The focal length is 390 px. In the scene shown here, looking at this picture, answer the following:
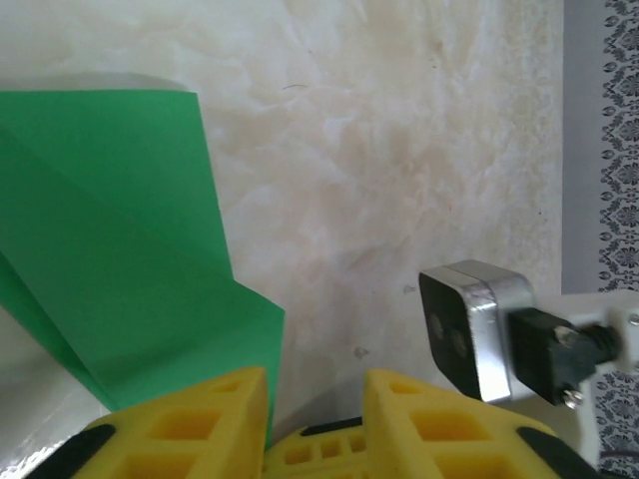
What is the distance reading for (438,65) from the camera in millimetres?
244

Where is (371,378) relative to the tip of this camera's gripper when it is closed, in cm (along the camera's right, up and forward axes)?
(1.2, 0.5, -1.0)

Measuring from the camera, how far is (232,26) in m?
0.131

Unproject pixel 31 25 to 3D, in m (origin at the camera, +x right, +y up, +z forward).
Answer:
(-0.065, 0.050, 0.090)

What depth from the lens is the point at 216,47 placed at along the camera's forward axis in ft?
0.416

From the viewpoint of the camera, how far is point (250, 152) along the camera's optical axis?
0.139 meters

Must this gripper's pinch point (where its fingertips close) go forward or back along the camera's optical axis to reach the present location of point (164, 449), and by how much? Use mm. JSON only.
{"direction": "back", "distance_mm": 36}

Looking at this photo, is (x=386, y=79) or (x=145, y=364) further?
(x=386, y=79)

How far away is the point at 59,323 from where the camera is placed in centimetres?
9.4

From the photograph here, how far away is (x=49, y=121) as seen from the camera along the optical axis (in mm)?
92

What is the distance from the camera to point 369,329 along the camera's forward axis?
0.654 feet

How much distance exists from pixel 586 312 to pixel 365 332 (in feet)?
0.349

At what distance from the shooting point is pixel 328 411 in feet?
0.583

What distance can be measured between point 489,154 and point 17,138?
1.033 ft

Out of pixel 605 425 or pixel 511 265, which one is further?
pixel 605 425

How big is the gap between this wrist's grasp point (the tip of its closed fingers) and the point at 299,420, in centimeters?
8.1

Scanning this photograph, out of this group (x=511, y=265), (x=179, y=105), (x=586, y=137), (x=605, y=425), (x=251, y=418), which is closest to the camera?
(x=251, y=418)

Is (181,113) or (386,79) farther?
(386,79)

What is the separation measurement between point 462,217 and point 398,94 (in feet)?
0.367

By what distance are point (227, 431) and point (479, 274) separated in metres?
0.090

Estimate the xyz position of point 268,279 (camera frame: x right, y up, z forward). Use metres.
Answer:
(-0.017, -0.014, 0.147)

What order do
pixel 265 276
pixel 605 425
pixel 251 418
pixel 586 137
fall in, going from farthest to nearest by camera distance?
pixel 605 425, pixel 586 137, pixel 265 276, pixel 251 418

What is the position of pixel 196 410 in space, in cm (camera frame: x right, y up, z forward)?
(-2.1, -3.0, 7.0)

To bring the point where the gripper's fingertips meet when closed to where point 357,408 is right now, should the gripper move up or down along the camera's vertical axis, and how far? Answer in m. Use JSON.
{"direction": "down", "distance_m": 0.048}

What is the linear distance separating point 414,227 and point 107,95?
17.3cm

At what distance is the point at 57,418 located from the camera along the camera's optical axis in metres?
0.097

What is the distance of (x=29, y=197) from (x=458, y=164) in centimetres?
25.2
